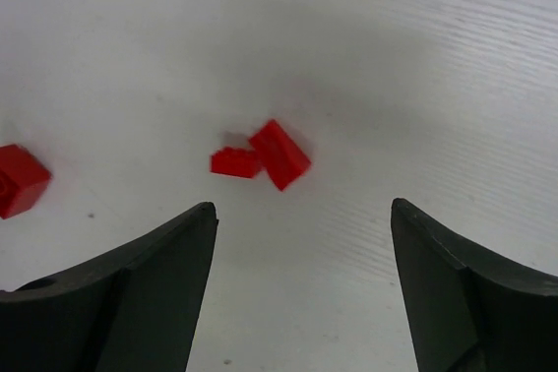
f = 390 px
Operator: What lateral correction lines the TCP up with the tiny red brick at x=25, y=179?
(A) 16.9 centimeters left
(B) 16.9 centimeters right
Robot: A
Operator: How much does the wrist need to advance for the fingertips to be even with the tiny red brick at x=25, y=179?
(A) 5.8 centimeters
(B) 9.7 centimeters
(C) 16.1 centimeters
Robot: A
